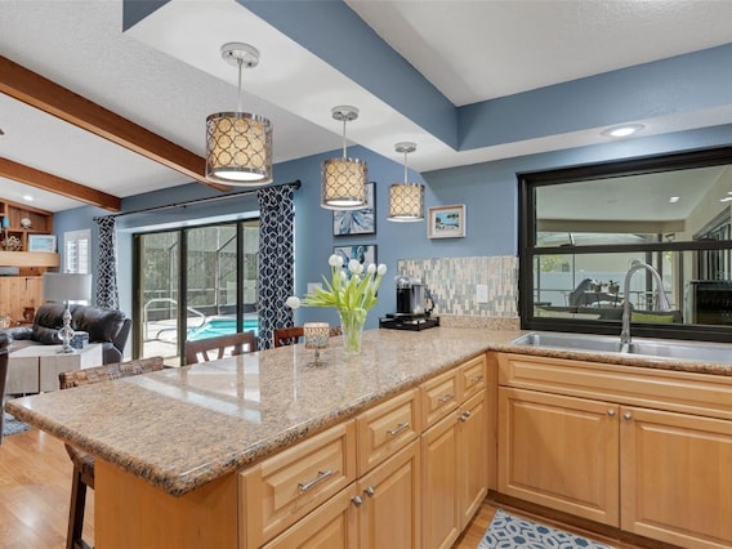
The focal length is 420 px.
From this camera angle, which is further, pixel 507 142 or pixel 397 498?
pixel 507 142

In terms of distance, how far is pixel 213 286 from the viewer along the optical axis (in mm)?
5235

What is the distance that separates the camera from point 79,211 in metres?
6.72

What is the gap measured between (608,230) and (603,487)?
151 centimetres

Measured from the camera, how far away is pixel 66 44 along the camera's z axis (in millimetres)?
2411

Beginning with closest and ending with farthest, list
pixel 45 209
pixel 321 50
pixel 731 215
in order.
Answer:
pixel 321 50, pixel 731 215, pixel 45 209

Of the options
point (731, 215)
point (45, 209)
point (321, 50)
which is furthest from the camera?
point (45, 209)

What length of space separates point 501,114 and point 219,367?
6.99 ft

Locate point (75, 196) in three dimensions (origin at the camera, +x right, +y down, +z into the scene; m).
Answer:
(-3.80, -1.02, 5.32)

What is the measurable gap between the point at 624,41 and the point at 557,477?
6.94 feet

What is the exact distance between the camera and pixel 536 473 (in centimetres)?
219

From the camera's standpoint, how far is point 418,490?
154 centimetres

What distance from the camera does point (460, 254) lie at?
3018 millimetres

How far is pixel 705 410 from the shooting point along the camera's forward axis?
182 centimetres

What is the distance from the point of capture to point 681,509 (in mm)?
1888

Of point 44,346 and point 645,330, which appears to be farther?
point 44,346

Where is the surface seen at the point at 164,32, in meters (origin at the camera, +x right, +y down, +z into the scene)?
(-0.66, -0.79, 1.34)

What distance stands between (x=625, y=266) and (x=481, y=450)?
1.48 m

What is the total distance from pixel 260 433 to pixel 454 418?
112 centimetres

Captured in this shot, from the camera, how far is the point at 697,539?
187 centimetres

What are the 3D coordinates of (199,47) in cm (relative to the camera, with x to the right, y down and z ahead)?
(-58, -79, 142)

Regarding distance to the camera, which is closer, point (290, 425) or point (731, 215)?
point (290, 425)

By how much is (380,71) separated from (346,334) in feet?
4.00
